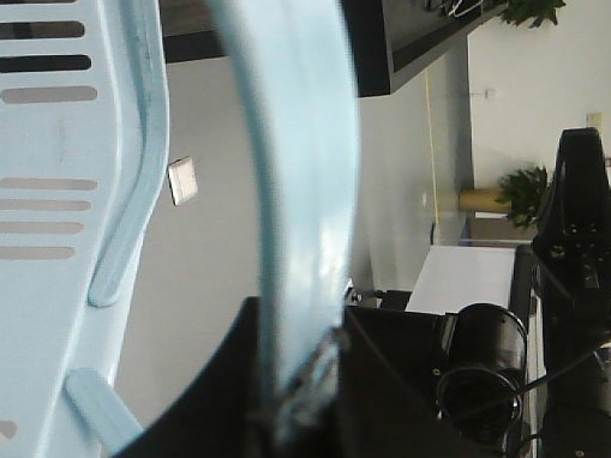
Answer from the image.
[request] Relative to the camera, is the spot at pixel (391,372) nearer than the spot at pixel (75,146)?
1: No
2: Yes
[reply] 2
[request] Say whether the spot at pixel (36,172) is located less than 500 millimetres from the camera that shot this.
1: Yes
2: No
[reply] 1
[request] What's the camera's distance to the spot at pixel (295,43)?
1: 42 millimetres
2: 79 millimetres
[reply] 2
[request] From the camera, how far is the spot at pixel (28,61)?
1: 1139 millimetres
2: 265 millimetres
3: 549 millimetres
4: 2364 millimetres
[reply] 2
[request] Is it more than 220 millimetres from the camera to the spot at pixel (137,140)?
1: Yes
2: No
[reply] 1
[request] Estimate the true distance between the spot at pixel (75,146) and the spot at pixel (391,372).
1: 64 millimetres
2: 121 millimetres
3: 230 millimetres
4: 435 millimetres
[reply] 3
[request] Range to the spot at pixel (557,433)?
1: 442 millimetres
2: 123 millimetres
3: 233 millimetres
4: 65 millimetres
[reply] 1
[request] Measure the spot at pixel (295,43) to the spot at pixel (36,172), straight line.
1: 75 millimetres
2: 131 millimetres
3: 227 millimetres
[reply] 3
